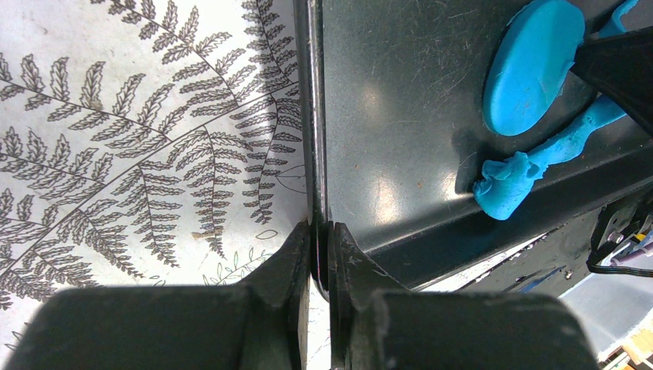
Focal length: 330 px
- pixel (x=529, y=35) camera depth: 5.9 in
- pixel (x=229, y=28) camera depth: 3.9 in
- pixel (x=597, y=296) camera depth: 16.1 in
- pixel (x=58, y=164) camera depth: 3.8 in
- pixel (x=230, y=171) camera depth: 4.8 in
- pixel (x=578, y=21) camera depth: 6.2 in
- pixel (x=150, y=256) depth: 4.9 in
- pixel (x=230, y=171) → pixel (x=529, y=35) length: 5.7 in
